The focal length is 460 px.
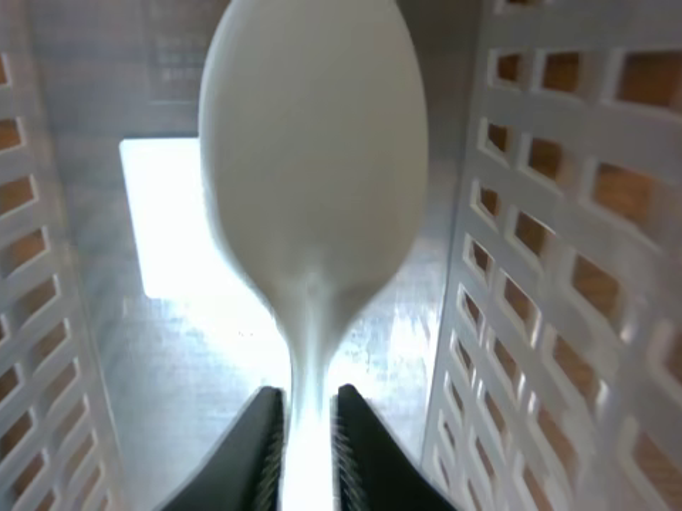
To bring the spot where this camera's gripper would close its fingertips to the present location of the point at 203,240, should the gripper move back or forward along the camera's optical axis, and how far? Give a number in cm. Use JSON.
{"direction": "forward", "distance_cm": 2.7}

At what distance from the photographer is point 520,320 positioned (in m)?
0.088

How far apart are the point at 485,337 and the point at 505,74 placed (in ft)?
0.182

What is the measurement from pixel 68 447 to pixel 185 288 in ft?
0.189

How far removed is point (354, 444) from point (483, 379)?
0.162 feet

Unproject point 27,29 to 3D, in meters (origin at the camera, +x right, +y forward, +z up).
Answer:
(-0.072, 0.098, 0.052)

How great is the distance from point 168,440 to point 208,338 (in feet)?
0.150

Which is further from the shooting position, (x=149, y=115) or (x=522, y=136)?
(x=149, y=115)

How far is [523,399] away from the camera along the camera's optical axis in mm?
87

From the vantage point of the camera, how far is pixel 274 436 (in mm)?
74

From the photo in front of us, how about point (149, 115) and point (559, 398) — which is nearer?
point (559, 398)

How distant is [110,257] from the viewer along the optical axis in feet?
0.404

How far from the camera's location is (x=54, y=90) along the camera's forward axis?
104 mm

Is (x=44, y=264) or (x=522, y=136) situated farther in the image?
(x=44, y=264)

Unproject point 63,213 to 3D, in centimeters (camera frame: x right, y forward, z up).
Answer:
(-7.4, 11.6, 1.1)

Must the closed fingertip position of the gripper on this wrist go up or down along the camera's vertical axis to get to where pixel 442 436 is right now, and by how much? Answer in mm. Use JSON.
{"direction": "down", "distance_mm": 18}

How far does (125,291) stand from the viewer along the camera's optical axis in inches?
5.02

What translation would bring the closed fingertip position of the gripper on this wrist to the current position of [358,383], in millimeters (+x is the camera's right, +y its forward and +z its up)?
(14, 49, -5)

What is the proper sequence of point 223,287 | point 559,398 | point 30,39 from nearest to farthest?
1. point 559,398
2. point 30,39
3. point 223,287

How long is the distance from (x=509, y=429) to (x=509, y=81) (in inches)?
2.69

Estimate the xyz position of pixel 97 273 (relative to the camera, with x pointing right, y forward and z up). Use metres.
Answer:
(-0.069, 0.125, -0.005)

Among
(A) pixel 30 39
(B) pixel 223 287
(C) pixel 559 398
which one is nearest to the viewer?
(C) pixel 559 398

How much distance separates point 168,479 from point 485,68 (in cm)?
16.2

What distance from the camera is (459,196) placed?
12.0 cm

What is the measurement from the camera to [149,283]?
0.127 meters

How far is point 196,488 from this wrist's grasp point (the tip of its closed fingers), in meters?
0.041

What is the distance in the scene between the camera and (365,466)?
2.42 inches
